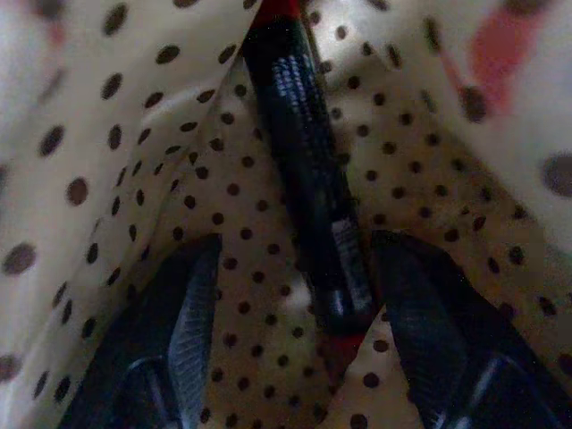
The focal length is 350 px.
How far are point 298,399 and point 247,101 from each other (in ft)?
0.296

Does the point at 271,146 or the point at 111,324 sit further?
the point at 271,146

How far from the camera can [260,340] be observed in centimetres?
10.8

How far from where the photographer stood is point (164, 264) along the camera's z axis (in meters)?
0.079

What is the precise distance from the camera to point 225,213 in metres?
0.105

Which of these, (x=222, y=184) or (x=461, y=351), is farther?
(x=222, y=184)

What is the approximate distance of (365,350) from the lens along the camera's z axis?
10.0 centimetres

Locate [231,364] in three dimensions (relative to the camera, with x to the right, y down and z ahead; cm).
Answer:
(-1.5, 4.5, 10.6)

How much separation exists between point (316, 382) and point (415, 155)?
0.246ft

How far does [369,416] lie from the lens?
0.295 ft

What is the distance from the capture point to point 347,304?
10.2 centimetres

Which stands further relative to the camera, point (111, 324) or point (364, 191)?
point (364, 191)

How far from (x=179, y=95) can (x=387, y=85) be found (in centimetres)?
5.7

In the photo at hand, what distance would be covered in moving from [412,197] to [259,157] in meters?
0.046

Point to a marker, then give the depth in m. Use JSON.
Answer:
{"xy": [308, 196], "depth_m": 0.098}

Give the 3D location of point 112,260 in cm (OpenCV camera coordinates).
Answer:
(-3.7, 1.0, 7.7)

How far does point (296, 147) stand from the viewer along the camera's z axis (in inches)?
3.76

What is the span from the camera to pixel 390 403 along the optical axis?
90mm
